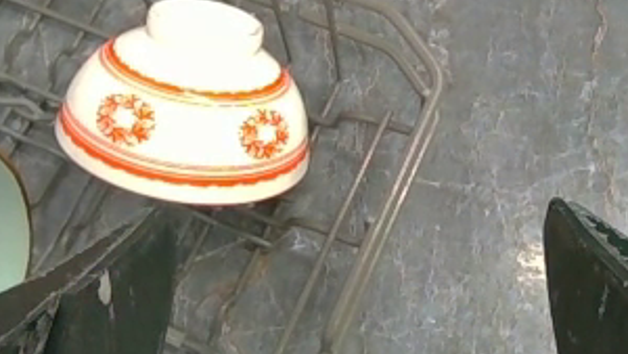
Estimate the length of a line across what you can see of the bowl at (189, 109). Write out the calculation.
Physical size ≈ 10.2 cm
Edge pixels: (67, 88), (307, 112)
Size in pixels = √((307 − 67)² + (112 − 88)²) = 241 px
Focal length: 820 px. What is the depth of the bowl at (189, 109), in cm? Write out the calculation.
Distance from the camera = focal length × physical size ÷ size in pixels = 820 × 10.2 ÷ 241 = 34.7 cm
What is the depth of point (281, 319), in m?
0.39
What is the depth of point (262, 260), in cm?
40.3
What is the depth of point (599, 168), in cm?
41.0
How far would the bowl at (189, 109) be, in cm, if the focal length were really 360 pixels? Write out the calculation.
Distance from the camera = focal length × physical size ÷ size in pixels = 360 × 10.2 ÷ 241 = 15.2 cm
